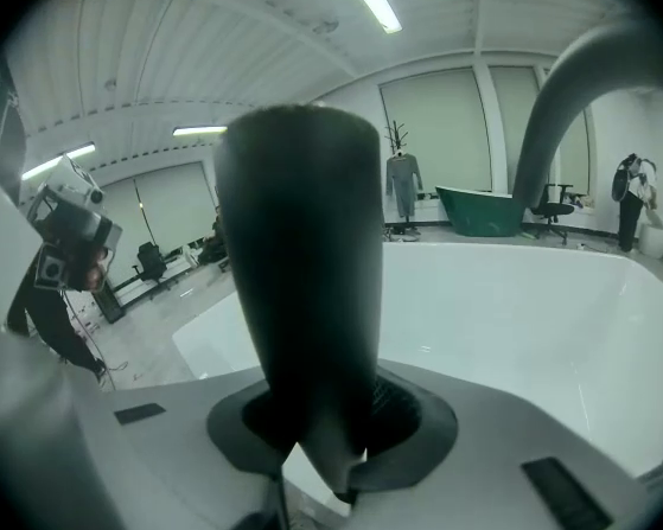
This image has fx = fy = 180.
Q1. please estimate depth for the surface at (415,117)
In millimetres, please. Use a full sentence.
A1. From the lens, the surface at (415,117) is about 2166 millimetres away.

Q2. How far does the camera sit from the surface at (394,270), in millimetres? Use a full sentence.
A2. Along the camera's viewing axis, the surface at (394,270) is 673 millimetres out.

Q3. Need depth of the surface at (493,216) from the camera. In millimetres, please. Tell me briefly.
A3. The surface at (493,216) is at a depth of 1665 millimetres.

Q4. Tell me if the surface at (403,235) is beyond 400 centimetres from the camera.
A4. no

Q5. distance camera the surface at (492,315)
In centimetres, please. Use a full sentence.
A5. The range from the camera to the surface at (492,315) is 49 centimetres.

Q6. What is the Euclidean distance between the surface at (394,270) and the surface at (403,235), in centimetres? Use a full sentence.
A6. The vector from the surface at (394,270) to the surface at (403,235) has a length of 178 centimetres.

